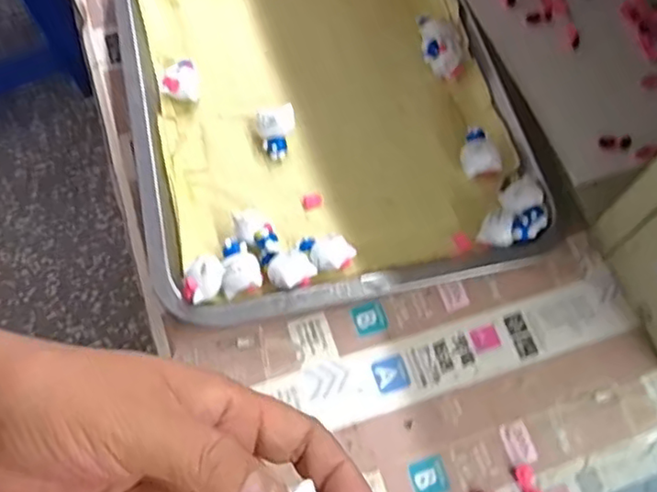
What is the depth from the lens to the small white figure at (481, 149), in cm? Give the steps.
Edge pixels: (474, 126), (474, 178)
Actual span across the line of sight ≈ 3.4 cm
Span in the image = 178 − 126 = 52 px
Focal length ≈ 630 px
Depth = focal length × actual span ÷ span in the image = 630 × 3.4 ÷ 52 = 41.2 cm
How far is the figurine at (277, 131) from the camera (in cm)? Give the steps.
Edge pixels: (277, 106), (276, 161)
Actual span across the line of sight ≈ 3.6 cm
Span in the image = √((277 − 276)² + (161 − 106)²) = 55 px
Depth = focal length × actual span ÷ span in the image = 630 × 3.6 ÷ 55 = 41.2 cm
